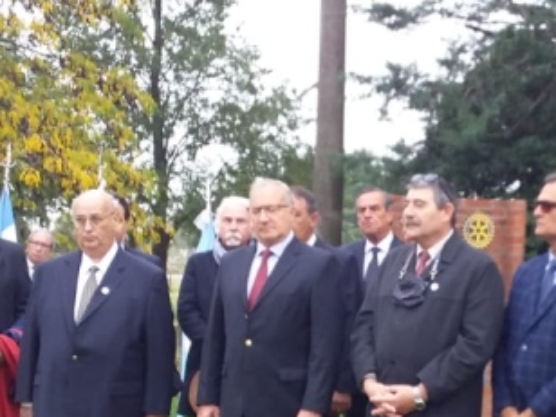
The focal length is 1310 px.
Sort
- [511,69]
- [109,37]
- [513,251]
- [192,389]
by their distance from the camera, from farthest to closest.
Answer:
[109,37] → [511,69] → [513,251] → [192,389]

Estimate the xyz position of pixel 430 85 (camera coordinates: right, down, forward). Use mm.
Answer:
(1546, -1245, 13297)

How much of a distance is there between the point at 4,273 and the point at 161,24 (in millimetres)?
22204

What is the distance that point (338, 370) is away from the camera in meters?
6.46

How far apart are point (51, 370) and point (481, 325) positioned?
2201 millimetres

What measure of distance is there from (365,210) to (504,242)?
3.09 m

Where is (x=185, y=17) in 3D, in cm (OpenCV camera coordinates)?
(-201, -418, 2929)

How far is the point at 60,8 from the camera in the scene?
1680 centimetres

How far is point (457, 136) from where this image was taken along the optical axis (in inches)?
506

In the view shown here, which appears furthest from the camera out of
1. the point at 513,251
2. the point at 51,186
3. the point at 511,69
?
the point at 51,186

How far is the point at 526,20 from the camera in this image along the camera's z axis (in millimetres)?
13050

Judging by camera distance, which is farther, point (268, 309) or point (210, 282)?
point (210, 282)

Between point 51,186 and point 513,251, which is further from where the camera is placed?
point 51,186

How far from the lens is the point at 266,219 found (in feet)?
21.1

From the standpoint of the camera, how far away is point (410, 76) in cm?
1344

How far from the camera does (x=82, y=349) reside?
21.6 ft

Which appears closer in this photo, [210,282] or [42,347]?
[42,347]

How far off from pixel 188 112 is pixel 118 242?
75.3 ft

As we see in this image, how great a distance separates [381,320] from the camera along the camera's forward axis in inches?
237

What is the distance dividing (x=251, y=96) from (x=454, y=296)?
2446cm

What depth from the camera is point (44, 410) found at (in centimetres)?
657

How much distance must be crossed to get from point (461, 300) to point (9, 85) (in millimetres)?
11024

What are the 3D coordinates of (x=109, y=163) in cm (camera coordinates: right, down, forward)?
(-211, -56, 1679)
